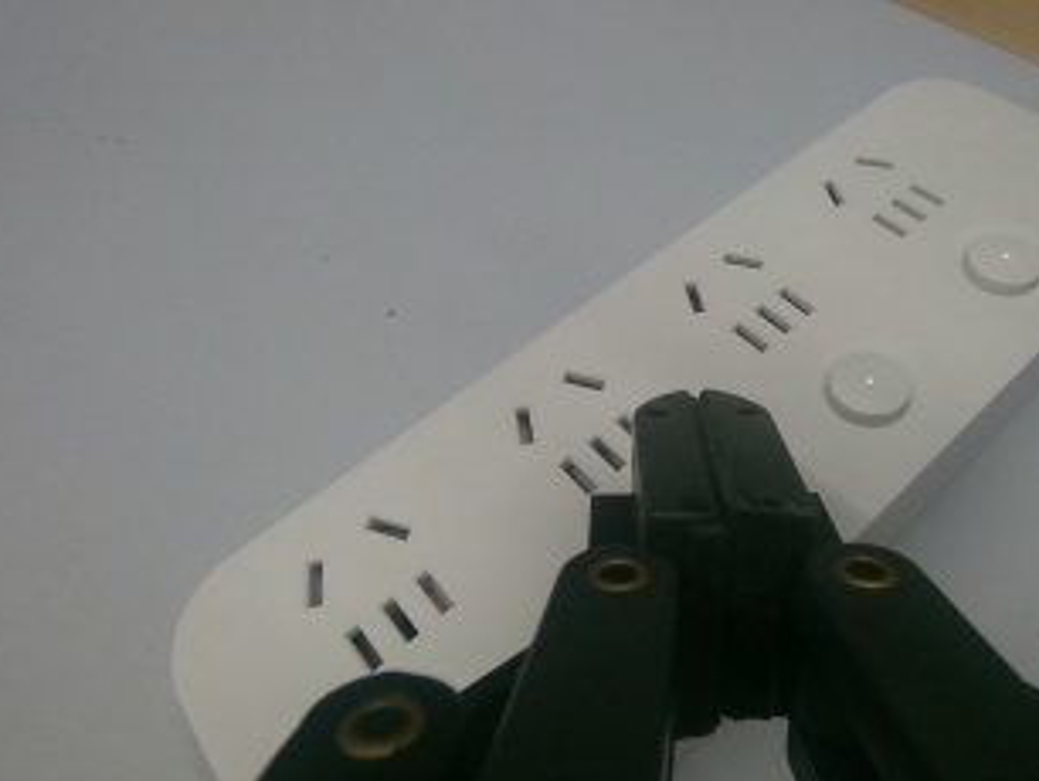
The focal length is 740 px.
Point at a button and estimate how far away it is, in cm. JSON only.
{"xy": [867, 382], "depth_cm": 12.9}
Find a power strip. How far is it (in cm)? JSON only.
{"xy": [877, 297], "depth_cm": 14.1}
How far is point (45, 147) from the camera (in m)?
0.23
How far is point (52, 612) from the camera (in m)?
0.15
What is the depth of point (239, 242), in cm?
20.6
